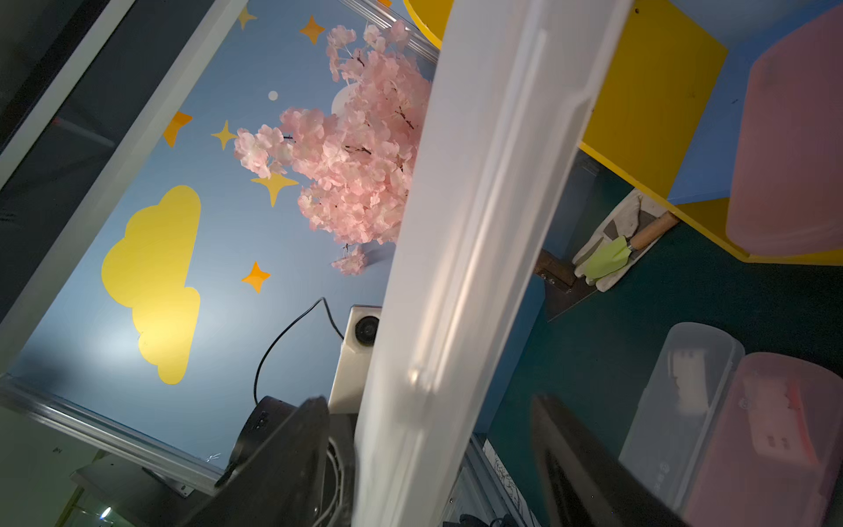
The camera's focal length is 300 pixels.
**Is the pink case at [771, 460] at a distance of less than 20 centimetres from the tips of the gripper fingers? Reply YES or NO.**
NO

